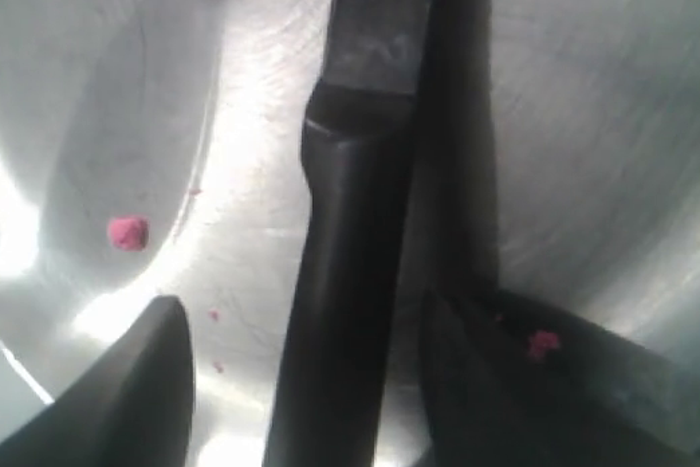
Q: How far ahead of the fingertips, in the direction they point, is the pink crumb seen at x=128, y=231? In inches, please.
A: 1.8 inches
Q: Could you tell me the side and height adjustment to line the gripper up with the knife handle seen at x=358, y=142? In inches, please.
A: 0.4 inches right, then 1.8 inches up
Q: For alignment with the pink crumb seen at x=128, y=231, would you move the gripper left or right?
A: Left
